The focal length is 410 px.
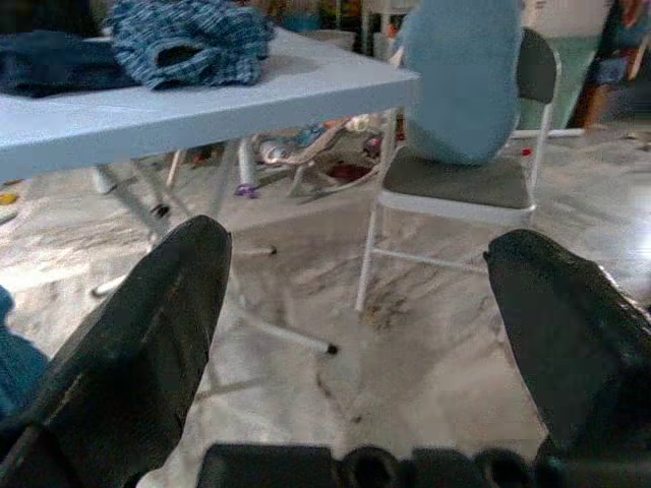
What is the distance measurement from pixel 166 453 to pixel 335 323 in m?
1.093

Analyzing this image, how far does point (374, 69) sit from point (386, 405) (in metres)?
0.715

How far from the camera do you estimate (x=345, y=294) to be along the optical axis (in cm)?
124.5

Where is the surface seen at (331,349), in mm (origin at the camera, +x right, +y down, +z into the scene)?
(16, 278, 1052)

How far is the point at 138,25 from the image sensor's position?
1.885 feet

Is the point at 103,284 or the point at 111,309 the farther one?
the point at 103,284

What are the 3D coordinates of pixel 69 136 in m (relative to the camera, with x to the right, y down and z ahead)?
(-0.281, -0.114, 0.455)

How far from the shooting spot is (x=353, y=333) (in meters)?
1.120

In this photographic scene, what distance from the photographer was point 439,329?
1.132 metres

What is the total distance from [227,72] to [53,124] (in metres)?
0.230

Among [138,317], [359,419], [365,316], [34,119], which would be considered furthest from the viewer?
[365,316]

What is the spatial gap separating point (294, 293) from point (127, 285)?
1.190m

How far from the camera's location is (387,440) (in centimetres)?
88.1

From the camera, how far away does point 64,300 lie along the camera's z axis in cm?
118.7

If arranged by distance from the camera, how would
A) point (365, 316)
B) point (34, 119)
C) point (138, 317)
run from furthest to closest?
point (365, 316) > point (34, 119) > point (138, 317)

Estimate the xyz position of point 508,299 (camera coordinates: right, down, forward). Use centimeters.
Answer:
(4.2, 1.4, 9.5)

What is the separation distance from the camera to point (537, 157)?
3.390 ft

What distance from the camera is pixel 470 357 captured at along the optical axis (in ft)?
3.461

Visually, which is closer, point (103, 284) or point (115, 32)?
point (115, 32)

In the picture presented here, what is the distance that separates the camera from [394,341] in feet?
3.608

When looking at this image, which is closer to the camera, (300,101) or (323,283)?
(300,101)

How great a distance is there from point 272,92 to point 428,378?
77.0 cm

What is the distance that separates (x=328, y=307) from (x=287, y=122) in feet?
2.437
